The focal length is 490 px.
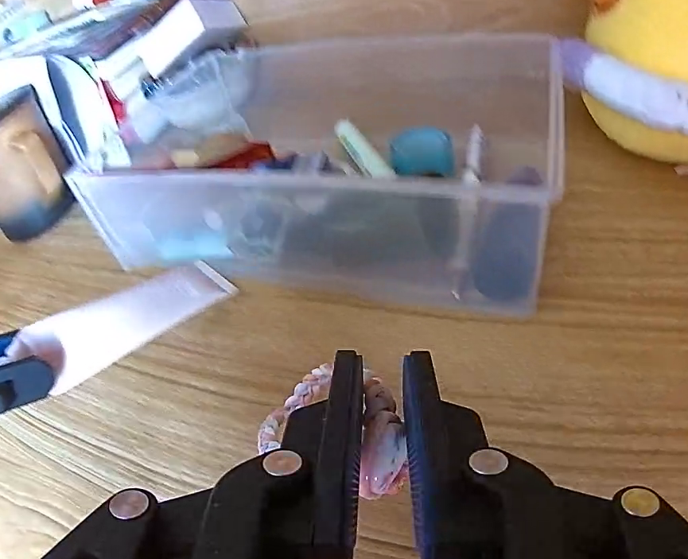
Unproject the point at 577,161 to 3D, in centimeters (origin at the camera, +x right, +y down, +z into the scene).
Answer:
(14.5, -7.2, 27.6)

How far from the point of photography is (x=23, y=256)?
1.165ft

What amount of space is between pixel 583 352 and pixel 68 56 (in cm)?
42.2

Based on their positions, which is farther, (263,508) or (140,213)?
(140,213)

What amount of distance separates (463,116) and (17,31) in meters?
0.51

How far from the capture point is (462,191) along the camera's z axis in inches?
6.56

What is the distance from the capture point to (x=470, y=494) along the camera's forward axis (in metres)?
0.07

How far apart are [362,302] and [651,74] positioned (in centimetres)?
18.2

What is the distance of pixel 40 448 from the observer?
0.21 m

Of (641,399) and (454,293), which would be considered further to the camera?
(454,293)

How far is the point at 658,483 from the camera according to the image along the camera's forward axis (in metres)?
0.14

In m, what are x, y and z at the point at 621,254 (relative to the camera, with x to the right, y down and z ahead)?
(0.139, -0.011, 0.219)

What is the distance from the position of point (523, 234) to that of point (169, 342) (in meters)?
0.18

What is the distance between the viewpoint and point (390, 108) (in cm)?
32.5

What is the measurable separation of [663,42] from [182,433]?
295 mm

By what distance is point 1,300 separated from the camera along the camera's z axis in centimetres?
31.9

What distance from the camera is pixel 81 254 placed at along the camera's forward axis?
33.3 cm

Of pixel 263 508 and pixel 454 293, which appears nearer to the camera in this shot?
pixel 263 508

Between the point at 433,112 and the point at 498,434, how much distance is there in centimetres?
22.2

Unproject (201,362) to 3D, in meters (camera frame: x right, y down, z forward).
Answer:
(-0.071, 0.042, 0.236)

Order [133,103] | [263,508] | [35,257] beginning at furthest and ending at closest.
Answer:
[133,103]
[35,257]
[263,508]

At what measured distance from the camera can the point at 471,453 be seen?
83 millimetres

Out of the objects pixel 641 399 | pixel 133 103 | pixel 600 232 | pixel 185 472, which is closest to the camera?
pixel 641 399
